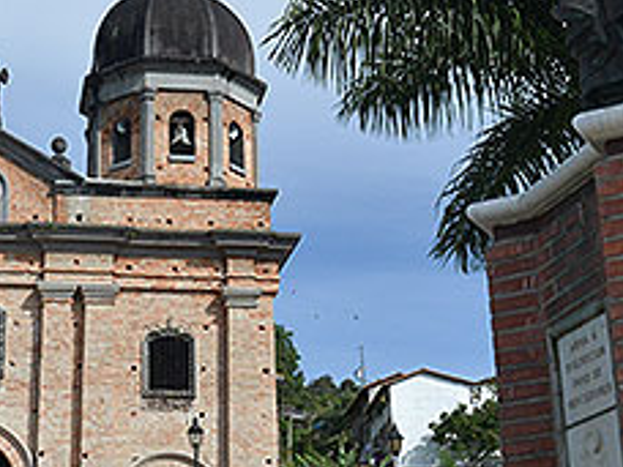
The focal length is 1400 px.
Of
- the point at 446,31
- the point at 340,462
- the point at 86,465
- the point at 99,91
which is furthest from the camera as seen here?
the point at 340,462

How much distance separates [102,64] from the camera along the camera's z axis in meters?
30.5

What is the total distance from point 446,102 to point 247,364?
601 inches

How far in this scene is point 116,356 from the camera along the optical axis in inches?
1048

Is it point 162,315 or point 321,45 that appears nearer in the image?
point 321,45

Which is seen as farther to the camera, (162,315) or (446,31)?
(162,315)

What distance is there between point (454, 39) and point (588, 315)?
21.9ft

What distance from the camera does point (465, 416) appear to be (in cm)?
5060

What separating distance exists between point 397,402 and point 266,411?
29095mm

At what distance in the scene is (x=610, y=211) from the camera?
528cm

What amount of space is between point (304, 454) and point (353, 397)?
13.4 meters

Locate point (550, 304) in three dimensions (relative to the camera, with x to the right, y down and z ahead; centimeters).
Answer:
(97, 29, 583)

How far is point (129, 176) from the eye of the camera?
29.4m

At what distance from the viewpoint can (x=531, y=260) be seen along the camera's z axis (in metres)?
6.03

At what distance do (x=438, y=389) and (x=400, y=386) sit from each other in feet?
4.91

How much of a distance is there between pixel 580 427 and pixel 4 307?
22.3 meters

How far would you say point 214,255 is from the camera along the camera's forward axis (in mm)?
27488

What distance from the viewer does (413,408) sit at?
5525 cm

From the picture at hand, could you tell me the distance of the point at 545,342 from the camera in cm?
587

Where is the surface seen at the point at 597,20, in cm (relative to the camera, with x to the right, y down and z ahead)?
(117, -88, 591)

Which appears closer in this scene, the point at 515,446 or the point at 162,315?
the point at 515,446

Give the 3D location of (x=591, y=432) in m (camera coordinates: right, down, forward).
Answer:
(1.04, 0.75, 5.38)

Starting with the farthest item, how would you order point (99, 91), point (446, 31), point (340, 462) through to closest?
point (340, 462) > point (99, 91) > point (446, 31)
